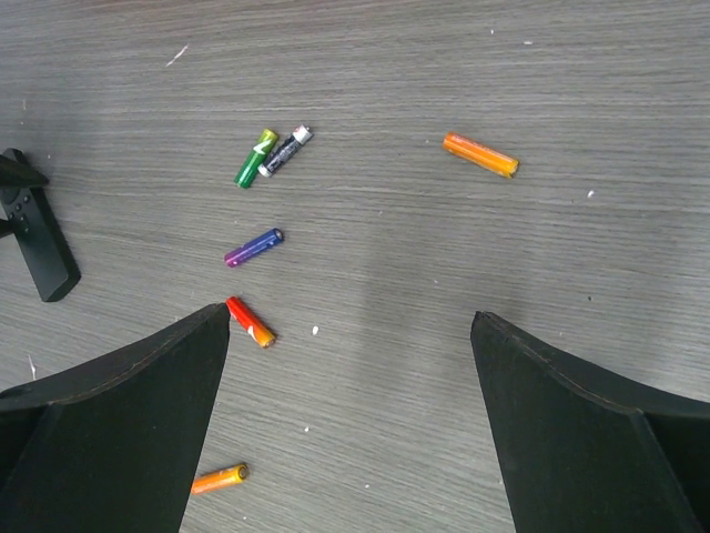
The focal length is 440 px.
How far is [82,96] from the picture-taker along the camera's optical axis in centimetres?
37.1

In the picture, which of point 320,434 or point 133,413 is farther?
point 320,434

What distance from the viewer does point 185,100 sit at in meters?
0.326

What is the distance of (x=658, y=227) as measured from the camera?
207mm

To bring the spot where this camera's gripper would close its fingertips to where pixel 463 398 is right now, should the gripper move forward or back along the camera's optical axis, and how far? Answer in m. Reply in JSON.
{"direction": "forward", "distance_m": 0.087}

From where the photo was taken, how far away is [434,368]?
243 millimetres

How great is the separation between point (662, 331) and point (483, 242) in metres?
0.094

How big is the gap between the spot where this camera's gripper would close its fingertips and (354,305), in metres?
0.115

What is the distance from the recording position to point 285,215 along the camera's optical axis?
0.939 feet

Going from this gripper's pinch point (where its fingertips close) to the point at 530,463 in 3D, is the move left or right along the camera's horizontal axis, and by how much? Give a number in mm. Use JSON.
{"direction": "right", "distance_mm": 43}

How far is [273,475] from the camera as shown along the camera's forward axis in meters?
0.277

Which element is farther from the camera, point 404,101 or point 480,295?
point 404,101

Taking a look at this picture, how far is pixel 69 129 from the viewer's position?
374 mm

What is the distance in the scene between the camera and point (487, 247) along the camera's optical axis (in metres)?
0.237

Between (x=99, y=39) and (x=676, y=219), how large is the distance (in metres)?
0.441

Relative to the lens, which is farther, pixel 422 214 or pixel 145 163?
pixel 145 163

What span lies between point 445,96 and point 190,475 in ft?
0.744

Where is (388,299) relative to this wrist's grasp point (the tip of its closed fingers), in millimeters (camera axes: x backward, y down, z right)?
(-107, 1, 22)

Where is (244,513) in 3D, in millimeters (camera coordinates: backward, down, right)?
(-283, 163, -74)

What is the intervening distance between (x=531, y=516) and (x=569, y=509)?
20 mm

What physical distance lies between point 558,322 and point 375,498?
144mm

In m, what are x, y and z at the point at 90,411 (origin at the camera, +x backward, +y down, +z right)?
(-0.073, 0.025, -0.045)

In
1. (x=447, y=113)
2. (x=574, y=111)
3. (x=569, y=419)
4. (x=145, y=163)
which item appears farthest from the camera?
(x=145, y=163)

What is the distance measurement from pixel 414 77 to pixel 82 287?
307 millimetres

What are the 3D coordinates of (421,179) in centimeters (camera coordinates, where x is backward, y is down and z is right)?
(-25.4, -5.1, 3.7)

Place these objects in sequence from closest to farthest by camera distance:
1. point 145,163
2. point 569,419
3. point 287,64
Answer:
point 569,419 → point 287,64 → point 145,163

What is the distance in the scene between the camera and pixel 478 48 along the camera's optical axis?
0.806 ft
